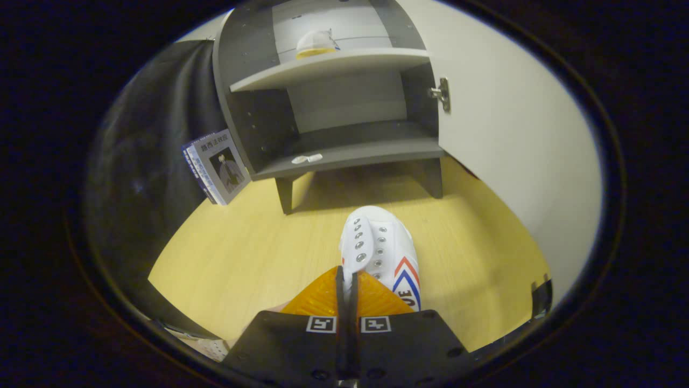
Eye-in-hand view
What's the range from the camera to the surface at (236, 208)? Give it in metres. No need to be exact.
approximately 0.45 m

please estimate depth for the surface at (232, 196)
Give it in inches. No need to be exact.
approximately 19 in

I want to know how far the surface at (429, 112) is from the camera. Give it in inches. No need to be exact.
approximately 12 in

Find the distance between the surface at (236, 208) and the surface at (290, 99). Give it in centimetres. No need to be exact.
approximately 40 cm

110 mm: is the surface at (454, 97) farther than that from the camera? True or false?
true

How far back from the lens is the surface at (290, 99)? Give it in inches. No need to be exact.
approximately 16 in

